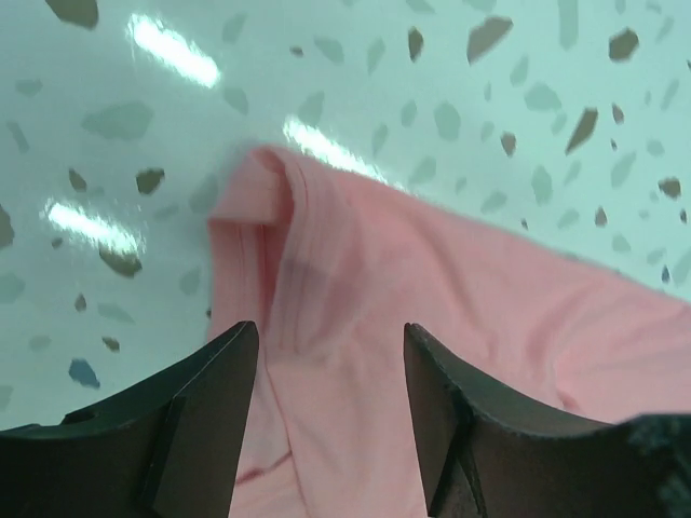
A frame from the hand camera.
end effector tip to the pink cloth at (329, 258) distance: 2 in.
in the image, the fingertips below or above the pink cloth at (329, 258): Below.
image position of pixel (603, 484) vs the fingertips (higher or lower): Lower.
